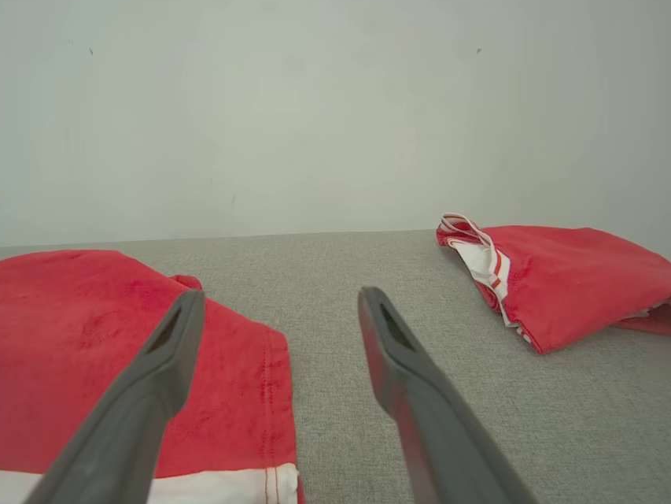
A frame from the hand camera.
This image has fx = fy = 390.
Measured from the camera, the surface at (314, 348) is 279 mm away.
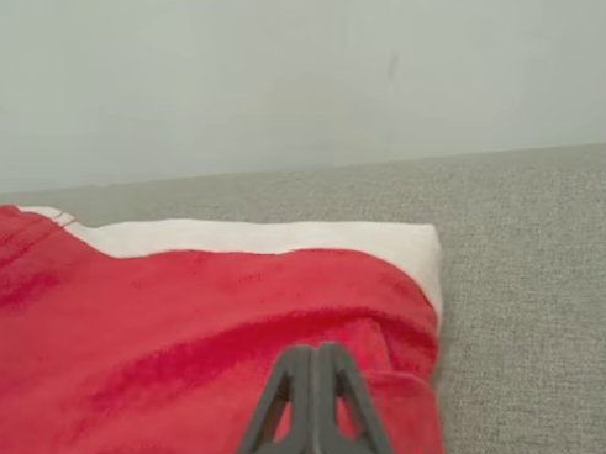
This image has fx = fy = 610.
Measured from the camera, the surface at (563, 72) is 455 mm away.
